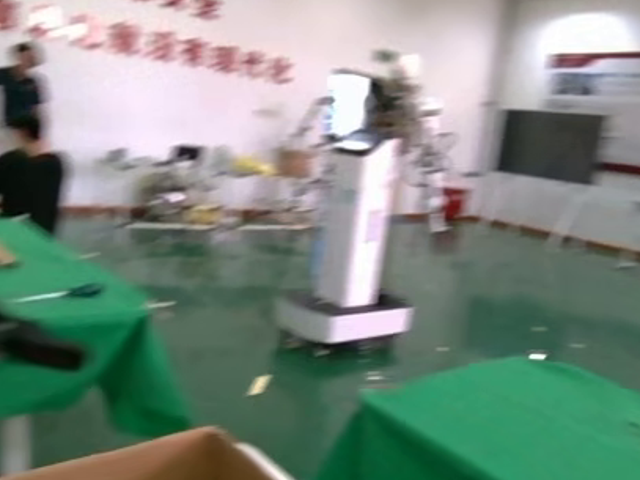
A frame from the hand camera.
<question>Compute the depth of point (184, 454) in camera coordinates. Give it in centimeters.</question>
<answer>55.9 centimeters</answer>
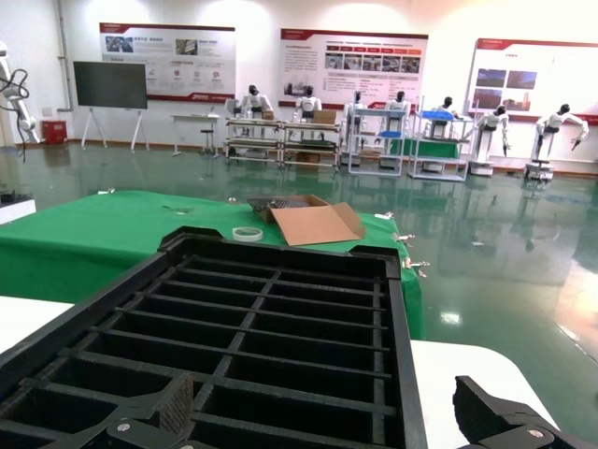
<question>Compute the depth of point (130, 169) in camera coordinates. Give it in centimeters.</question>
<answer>520.2 centimeters</answer>
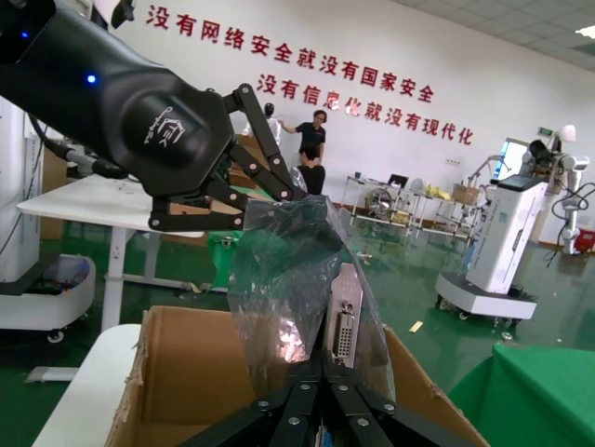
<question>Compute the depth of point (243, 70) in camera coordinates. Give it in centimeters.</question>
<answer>525.9 centimeters</answer>
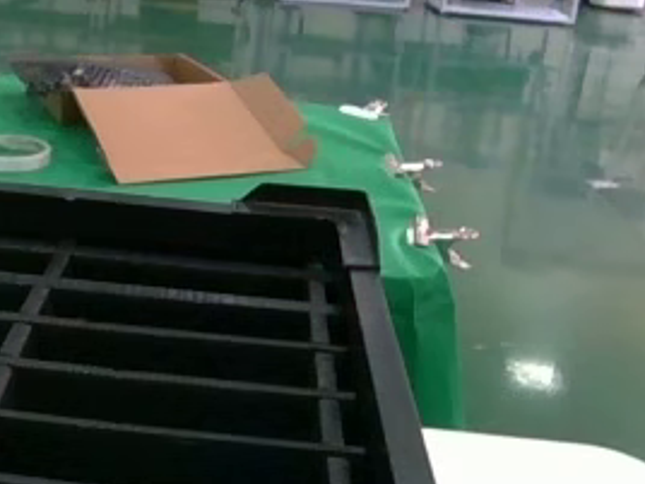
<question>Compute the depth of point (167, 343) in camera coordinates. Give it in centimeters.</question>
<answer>43.9 centimeters</answer>
